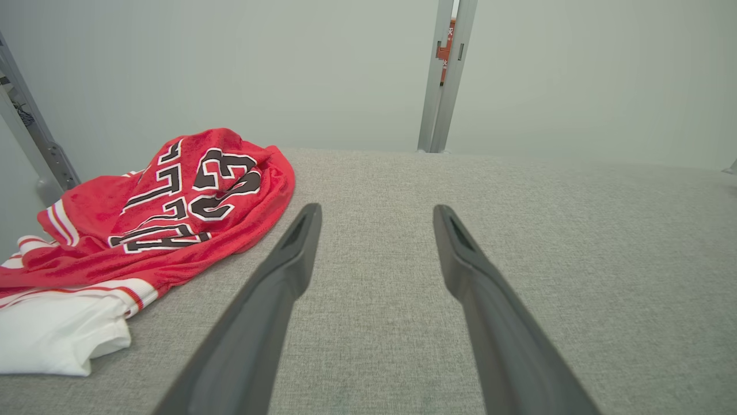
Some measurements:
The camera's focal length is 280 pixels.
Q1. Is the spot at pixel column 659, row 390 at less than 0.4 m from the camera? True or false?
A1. true

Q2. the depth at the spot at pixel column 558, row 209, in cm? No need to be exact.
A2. 31 cm

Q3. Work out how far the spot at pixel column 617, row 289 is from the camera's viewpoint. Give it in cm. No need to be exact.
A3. 22 cm

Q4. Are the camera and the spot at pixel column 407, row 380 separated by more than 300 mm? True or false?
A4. false

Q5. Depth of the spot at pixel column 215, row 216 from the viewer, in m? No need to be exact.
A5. 0.23 m

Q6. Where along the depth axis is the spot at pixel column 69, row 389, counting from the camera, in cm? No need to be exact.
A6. 15 cm

